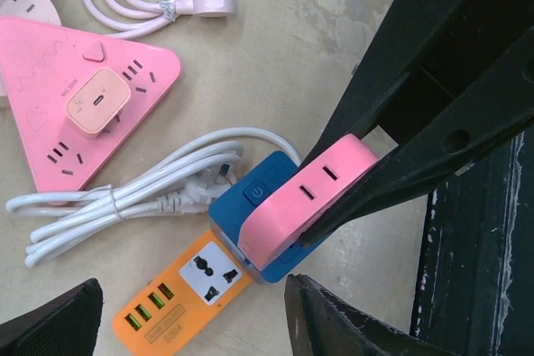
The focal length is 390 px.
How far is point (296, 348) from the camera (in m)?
0.130
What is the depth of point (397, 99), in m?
0.179
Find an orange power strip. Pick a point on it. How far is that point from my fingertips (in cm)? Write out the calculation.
Where the fingertips would meet: at (198, 283), depth ≈ 14.8 cm
Orange power strip: at (198, 284), depth ≈ 27.5 cm
Forward = object depth - fingertip depth = 27.5 - 14.8 = 12.7 cm
Right of the fingertips ≈ -0.7 cm
Down from the fingertips ≈ 2.2 cm
Distance = sqrt(forward^2 + right^2 + down^2) = sqrt(12.7^2 + (-0.7)^2 + 2.2^2) = 12.9 cm
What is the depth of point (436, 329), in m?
0.301
